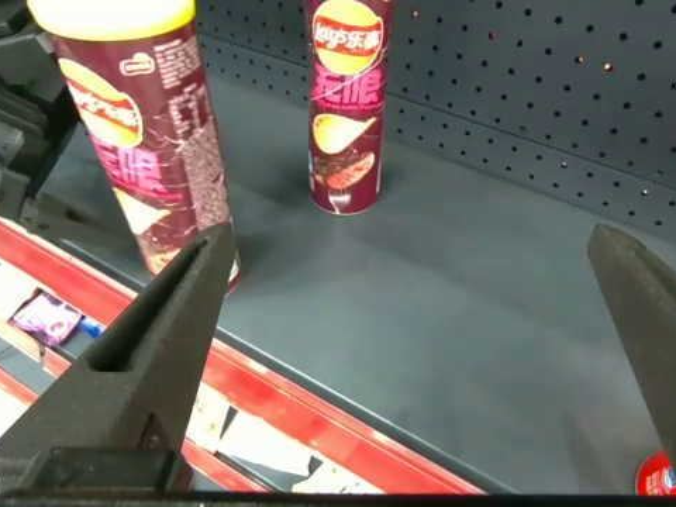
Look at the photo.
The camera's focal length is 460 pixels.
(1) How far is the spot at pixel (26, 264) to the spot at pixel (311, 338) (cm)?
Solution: I'd say 27.0 cm.
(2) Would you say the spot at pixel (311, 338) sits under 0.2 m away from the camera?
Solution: No
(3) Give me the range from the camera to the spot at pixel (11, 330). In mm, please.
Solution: Roughly 841 mm from the viewpoint.
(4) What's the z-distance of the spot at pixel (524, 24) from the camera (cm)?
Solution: Approximately 37.4 cm.
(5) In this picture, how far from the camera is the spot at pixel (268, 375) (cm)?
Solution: Somewhere near 31.4 cm.
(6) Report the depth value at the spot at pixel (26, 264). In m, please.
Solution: It's roughly 0.422 m from the lens.
